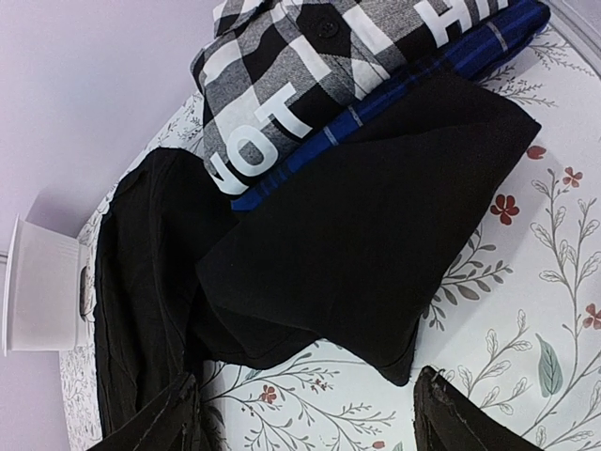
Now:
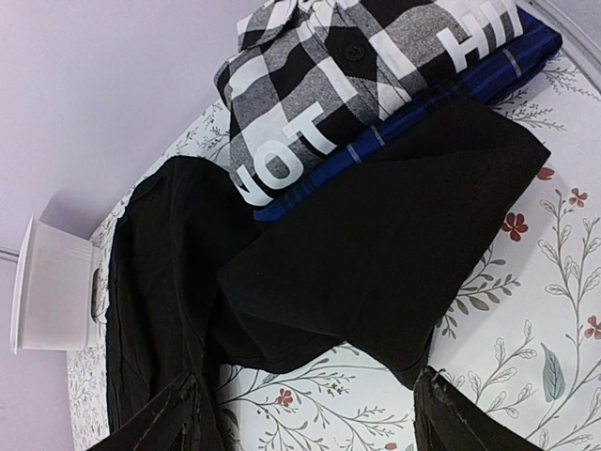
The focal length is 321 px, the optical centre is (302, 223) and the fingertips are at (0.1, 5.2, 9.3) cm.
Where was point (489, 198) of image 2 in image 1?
[474, 177]
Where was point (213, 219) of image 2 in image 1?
[191, 210]
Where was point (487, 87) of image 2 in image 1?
[471, 62]
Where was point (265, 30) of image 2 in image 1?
[239, 14]
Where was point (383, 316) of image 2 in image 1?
[360, 308]
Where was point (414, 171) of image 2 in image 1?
[392, 150]
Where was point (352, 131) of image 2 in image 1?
[327, 111]
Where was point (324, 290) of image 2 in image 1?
[298, 282]
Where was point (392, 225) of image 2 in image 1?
[369, 208]
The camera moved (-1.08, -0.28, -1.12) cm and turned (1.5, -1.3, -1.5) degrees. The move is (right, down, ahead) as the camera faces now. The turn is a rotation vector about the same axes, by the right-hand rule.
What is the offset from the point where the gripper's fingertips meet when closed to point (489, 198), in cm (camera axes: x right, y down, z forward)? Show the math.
Match in image 1: (474, 177)
Lens distortion: too large to triangulate
Estimated depth ~ 12.3 cm
Right of the camera ~ 8.2 cm
Down from the camera ~ -1.1 cm
Offset = (right, down, depth) - fingertips = (8.2, -1.1, 12.3) - (0.1, 5.2, 9.3) = (8.1, -6.3, 3.0) cm
If I closed now, would that point be between the fingertips? no
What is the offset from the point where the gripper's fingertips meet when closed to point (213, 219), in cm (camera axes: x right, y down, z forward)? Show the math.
Match in image 1: (191, 210)
Lens distortion: too large to triangulate
Estimated depth ~ 28.9 cm
Right of the camera ~ -8.2 cm
Down from the camera ~ -0.4 cm
Offset = (right, down, depth) - fingertips = (-8.2, -0.4, 28.9) - (0.1, 5.2, 9.3) = (-8.3, -5.6, 19.6) cm
If I closed now, would that point be between the fingertips? no
